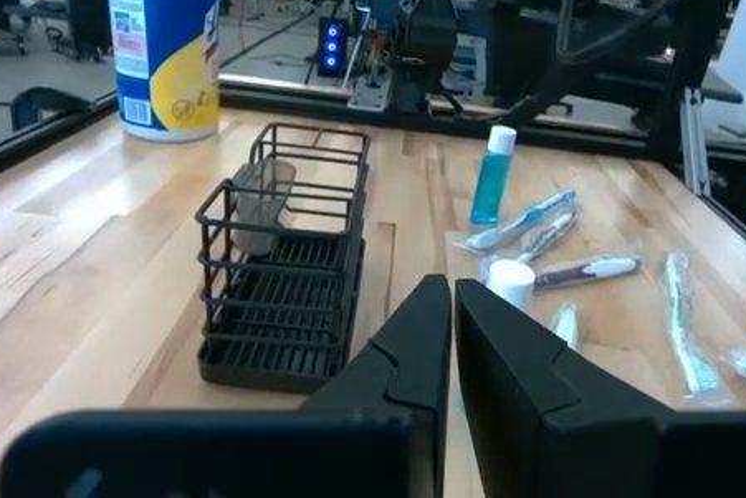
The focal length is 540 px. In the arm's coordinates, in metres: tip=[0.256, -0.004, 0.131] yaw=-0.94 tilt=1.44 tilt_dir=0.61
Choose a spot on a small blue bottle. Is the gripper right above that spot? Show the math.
Small blue bottle: pixel (503, 134)
Spot straight below the gripper: below the image
Gap right in the image ≈ 0.093 m
Gap up in the image ≈ 0.379 m
Image right, in the arm's axes = (cos(yaw), sin(yaw)) = (cos(-0.94), sin(-0.94)) = (0.590, -0.808)
Image up, in the arm's axes = (-sin(yaw), cos(yaw)) = (0.808, 0.590)
Move = gap right * image right + gap up * image up = 0.093 * (0.590, -0.808) + 0.379 * (0.808, 0.590) = (0.361, 0.148) m
New position = tip + move = (0.256, -0.004) + (0.361, 0.148) = (0.617, 0.144) m
Distance to move = sqrt(0.361^2 + 0.148^2) = 0.390 m
Lined up (within 0.02 m)? 0.390 >= 0.02, so no
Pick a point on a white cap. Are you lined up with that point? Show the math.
White cap: pixel (510, 275)
Spot straight below the gripper: below the image
Gap right in the image ≈ 0.054 m
Gap up in the image ≈ 0.134 m
Image right, in the arm's axes = (cos(yaw), sin(yaw)) = (cos(-0.94), sin(-0.94)) = (0.590, -0.808)
Image up, in the arm's axes = (-sin(yaw), cos(yaw)) = (0.808, 0.590)
Move = gap right * image right + gap up * image up = 0.054 * (0.590, -0.808) + 0.134 * (0.808, 0.590) = (0.140, 0.035) m
New position = tip + move = (0.256, -0.004) + (0.140, 0.035) = (0.396, 0.031) m
Distance to move = sqrt(0.140^2 + 0.035^2) = 0.144 m
Lined up (within 0.02 m)? 0.144 >= 0.02, so no
